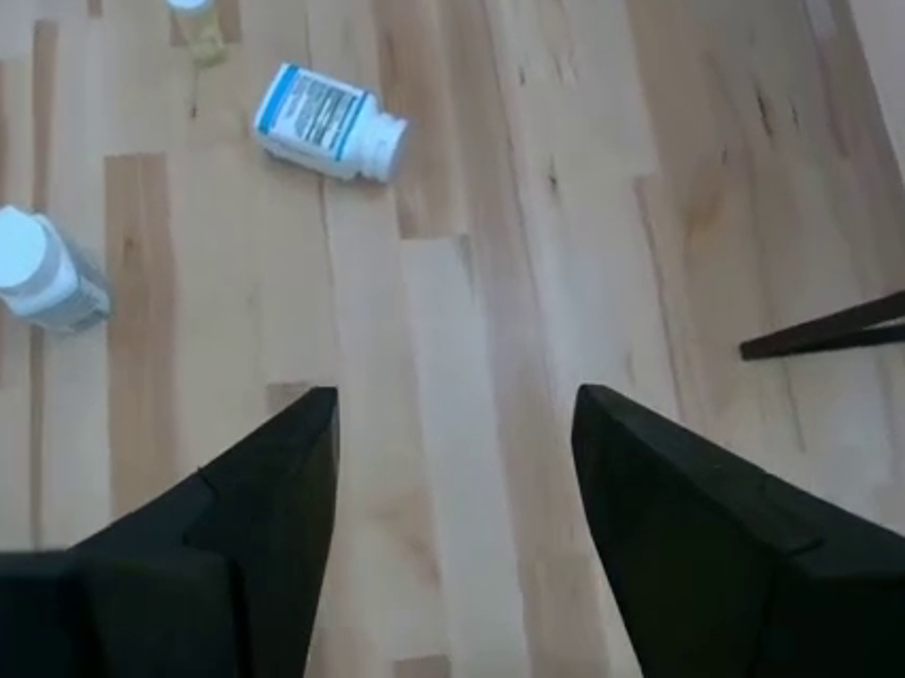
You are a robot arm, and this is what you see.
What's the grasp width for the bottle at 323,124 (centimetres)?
Around 5.2 centimetres.

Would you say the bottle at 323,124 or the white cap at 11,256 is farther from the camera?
The bottle.

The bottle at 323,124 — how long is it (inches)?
Around 3.4 inches.

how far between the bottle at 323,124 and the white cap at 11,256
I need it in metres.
Around 0.178 metres.

